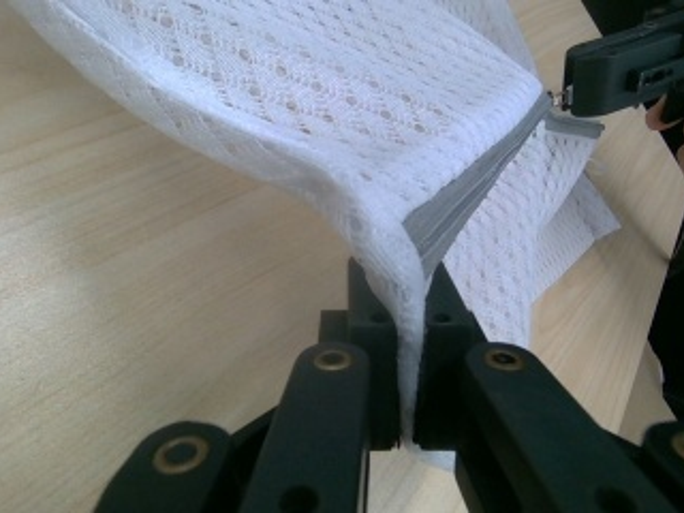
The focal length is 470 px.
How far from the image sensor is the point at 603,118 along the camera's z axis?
0.410 meters

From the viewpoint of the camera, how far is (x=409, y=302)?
82 millimetres

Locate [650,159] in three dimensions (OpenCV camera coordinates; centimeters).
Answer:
(31.1, -9.8, 46.1)

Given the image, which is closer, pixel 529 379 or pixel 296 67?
pixel 529 379

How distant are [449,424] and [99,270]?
9.5 cm

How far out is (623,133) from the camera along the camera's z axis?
434mm

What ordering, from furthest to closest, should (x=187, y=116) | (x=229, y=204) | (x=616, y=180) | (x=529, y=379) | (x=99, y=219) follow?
(x=616, y=180), (x=229, y=204), (x=99, y=219), (x=187, y=116), (x=529, y=379)

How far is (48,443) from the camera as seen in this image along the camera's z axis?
0.340ft

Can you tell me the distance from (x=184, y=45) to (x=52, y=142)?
1.77 inches

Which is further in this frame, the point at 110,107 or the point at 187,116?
the point at 110,107

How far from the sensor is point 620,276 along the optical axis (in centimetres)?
32.5

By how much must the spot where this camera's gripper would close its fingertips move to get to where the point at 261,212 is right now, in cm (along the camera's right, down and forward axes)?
(-3.8, -2.2, 4.2)

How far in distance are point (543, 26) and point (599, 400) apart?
31.5 centimetres

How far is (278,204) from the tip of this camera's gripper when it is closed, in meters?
0.063

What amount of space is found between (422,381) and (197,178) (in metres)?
0.100

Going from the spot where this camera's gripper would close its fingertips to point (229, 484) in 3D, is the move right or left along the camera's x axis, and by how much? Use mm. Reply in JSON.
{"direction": "left", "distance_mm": 24}

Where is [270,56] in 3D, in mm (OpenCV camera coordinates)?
(-25, -70, 161)

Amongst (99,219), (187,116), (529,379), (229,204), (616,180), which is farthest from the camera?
(616,180)

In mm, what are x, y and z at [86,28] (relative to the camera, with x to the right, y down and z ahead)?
(-54, -48, 98)

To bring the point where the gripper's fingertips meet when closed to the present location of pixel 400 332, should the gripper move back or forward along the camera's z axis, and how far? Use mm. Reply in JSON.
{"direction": "back", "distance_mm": 33}

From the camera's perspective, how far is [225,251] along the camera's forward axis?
144 millimetres

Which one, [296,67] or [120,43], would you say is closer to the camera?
[120,43]

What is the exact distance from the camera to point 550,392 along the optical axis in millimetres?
63

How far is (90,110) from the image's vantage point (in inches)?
5.24

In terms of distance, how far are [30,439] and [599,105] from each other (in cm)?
20.6

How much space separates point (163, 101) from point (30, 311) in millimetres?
59

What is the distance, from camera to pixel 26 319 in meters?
0.109
